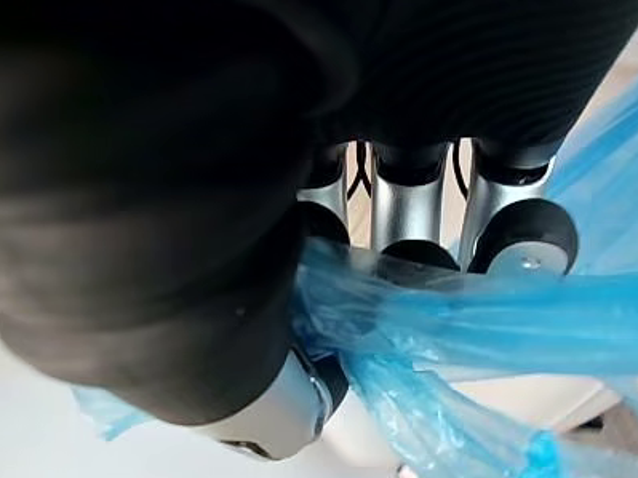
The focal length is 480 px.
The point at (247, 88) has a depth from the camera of 6 cm.
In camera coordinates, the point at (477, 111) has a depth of 8 cm.
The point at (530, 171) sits 10 cm from the camera.
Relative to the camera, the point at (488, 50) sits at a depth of 6 cm.
